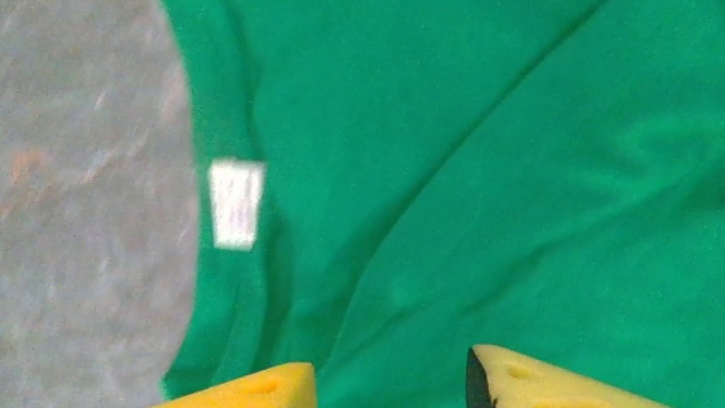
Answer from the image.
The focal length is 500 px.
Would the green cloth located at column 510, row 96 be right of centre in a horizontally flipped copy of this image? No
Taking min over x of the image's centre point and the green cloth located at column 510, row 96, which would be picked, the object or the centre? The centre
As a diptych made by cutting this image in two, which panel omits the white care label located at column 235, row 181, left or right? Right
